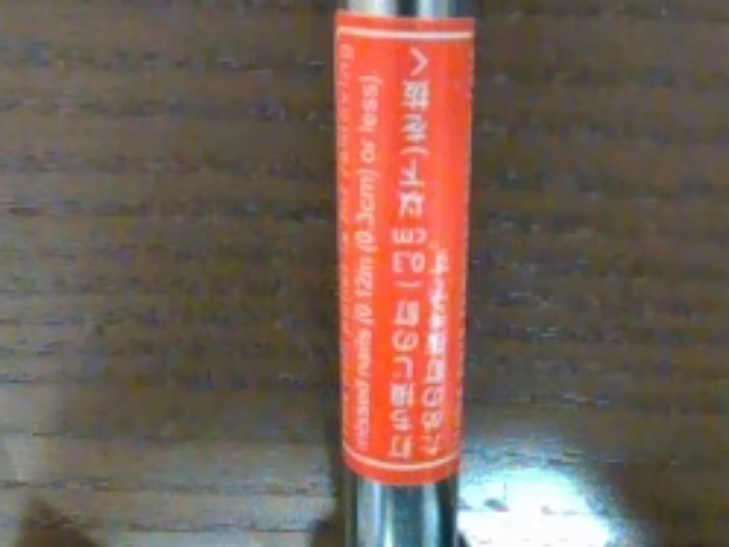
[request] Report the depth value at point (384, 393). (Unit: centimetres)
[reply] 7.2
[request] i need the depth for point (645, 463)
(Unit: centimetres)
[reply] 8.7
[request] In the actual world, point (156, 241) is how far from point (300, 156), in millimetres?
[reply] 15
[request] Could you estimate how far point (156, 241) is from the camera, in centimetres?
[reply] 8.3
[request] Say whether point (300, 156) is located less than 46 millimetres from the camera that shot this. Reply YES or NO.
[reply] NO.
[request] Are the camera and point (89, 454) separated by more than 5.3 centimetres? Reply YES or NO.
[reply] YES.
